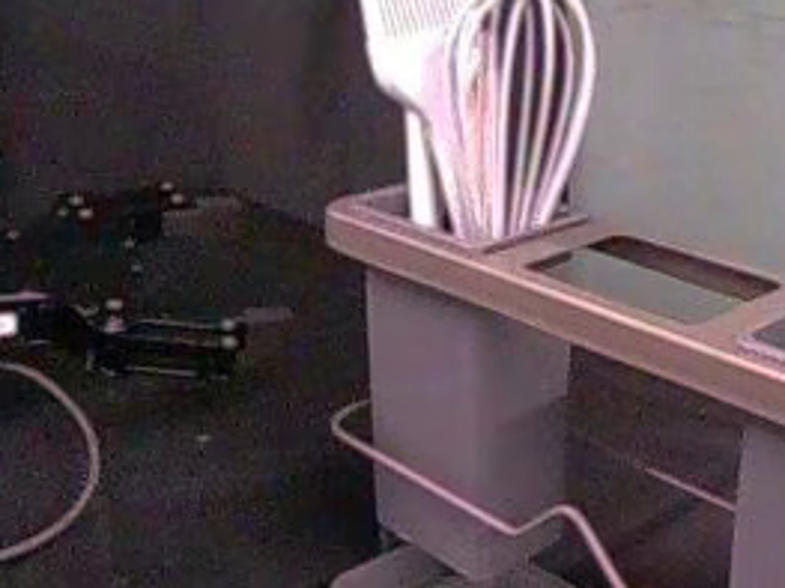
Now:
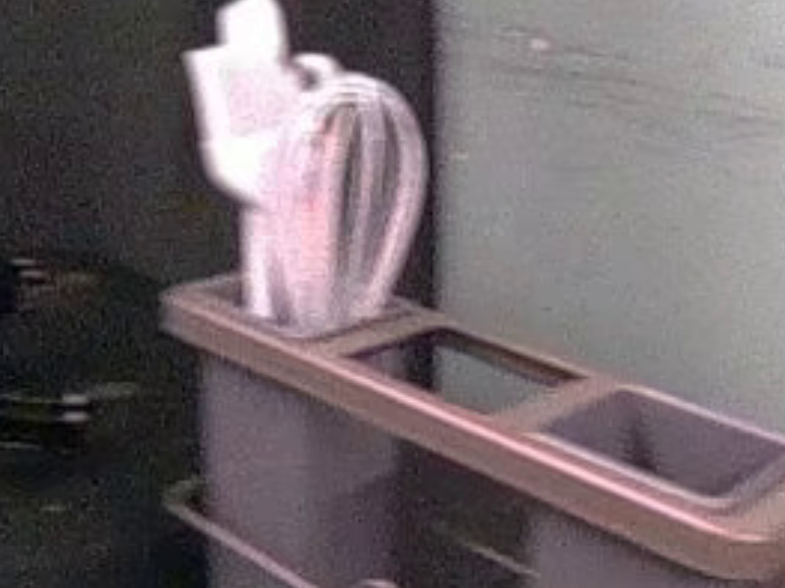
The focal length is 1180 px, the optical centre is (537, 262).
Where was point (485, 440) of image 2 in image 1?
[687, 350]
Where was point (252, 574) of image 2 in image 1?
[423, 501]
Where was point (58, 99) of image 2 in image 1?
[184, 32]
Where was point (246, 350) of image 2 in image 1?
[414, 262]
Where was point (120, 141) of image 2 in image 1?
[246, 74]
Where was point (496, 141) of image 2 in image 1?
[627, 65]
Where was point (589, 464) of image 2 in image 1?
out of view
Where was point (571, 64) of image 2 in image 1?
out of view
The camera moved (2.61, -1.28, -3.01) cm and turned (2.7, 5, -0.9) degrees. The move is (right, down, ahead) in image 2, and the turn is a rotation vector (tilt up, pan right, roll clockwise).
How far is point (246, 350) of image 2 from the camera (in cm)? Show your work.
Match in image 1: (414, 262)
Lens distortion: small
Corrected for the turn = (414, 262) rotated by (-2.7, -5, 0.9) degrees = (308, 315)
Disparity in x = 308 − 246 = 62 px
Pixels from centre = 308 − 537 = -229 px
Depth = (focal length × move right − pixels from centre × move ahead) / disparity = (1180 × 2.61 − (-229) × (-3.01)) / 62 = (3079.8 − 689.29) / 62 = 2390.51 / 62 = 38.6 cm
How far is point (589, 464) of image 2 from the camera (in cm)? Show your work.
Match in image 1: out of view, so can't triangulate
Estimated depth ≈ 30.3 cm
